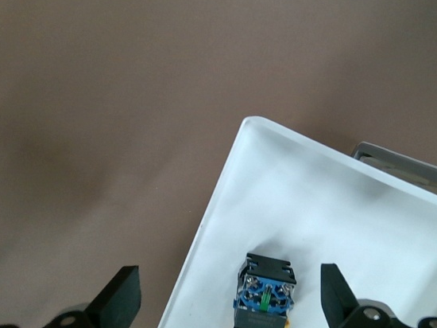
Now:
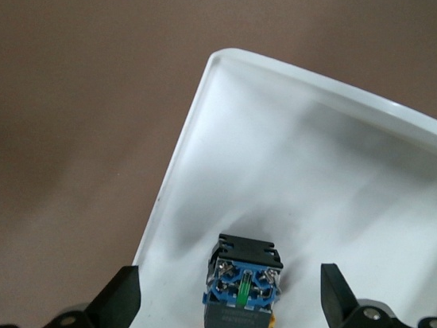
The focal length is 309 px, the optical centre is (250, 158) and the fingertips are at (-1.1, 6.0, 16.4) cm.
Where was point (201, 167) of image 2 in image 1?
[234, 203]
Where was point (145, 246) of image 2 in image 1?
[189, 260]
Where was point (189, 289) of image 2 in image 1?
[222, 296]
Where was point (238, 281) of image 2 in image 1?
[261, 293]
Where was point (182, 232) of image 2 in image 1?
[217, 251]
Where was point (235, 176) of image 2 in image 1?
[260, 208]
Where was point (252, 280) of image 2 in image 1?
[272, 292]
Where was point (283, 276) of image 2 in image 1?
[296, 289]
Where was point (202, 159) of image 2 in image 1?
[235, 197]
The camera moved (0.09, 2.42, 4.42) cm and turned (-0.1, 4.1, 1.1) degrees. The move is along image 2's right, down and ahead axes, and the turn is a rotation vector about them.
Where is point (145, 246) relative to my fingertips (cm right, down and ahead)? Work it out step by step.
Match in image 1: (189, 260)
Lens distortion: small
Without the rotation = (189, 260) rotated by (0.1, -4.1, -1.1) degrees = (168, 262)
Parallax in x = 168 − 145 = 23 px
Pixels from centre = 168 − 250 = -82 px
Depth = (focal length × move right − pixels from centre × move ahead) ÷ parallax = (309 × 0.09 − (-82) × 4.42) ÷ 23 = (27.81 − (-362.44)) ÷ 23 = 390.25 ÷ 23 = 17.0 cm
Right of the camera = (x − centre x) × depth ÷ focal length = (145 − 250) × 17.0 ÷ 309 = -5.8 cm
Down from the camera = (y − centre y) × depth ÷ focal length = (246 − 158) × 17.0 ÷ 309 = 4.8 cm
Offset = (right, down, depth) − fingertips = (-5.8, 4.8, 17.0) − (-1.1, 6.0, 16.4) = (-4.7, -1.2, 0.6) cm
Between the fingers? maybe
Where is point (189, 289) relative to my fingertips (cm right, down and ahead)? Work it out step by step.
Match in image 1: (222, 296)
Lens distortion: small
Without the rotation = (222, 296) rotated by (0.1, -4.1, -1.1) degrees = (202, 297)
Parallax in x = 202 − 189 = 13 px
Pixels from centre = 202 − 250 = -48 px
Depth = (focal length × move right − pixels from centre × move ahead) ÷ parallax = (309 × 0.09 − (-48) × 4.42) ÷ 13 = (27.81 − (-212.16)) ÷ 13 = 239.97 ÷ 13 = 18.5 cm
Right of the camera = (x − centre x) × depth ÷ focal length = (189 − 250) × 18.5 ÷ 309 = -3.7 cm
Down from the camera = (y − centre y) × depth ÷ focal length = (289 − 158) × 18.5 ÷ 309 = 7.8 cm
Offset = (right, down, depth) − fingertips = (-3.7, 7.8, 18.5) − (-1.1, 6.0, 16.4) = (-2.6, 1.8, 2.1) cm
Between the fingers? no
